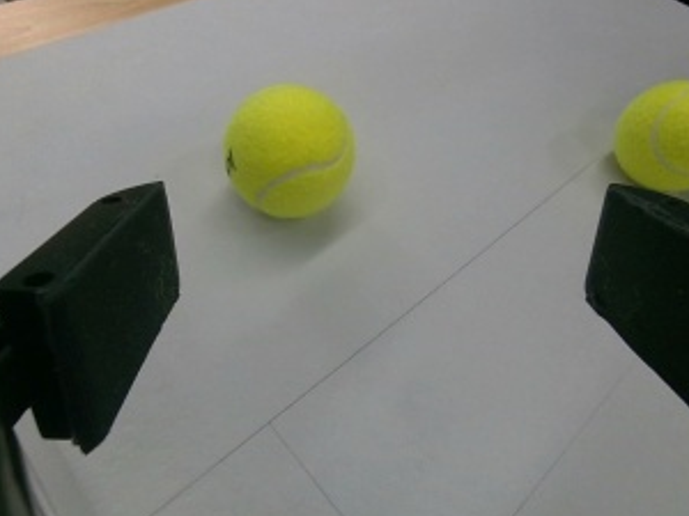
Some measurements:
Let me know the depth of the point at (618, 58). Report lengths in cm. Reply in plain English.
The camera is separated from the point at (618, 58) by 41.1 centimeters.
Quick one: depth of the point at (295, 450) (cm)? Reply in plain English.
The point at (295, 450) is at a depth of 20.2 centimeters.
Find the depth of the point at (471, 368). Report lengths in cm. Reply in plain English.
Measured from the camera, the point at (471, 368) is 23.3 centimeters away.
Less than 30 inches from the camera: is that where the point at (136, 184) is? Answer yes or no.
Yes.
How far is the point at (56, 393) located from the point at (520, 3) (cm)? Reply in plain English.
A straight line from the point at (56, 393) to the point at (520, 3) would be 49.1 centimeters long.
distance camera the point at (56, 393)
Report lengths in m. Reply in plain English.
The point at (56, 393) is at a depth of 0.069 meters.
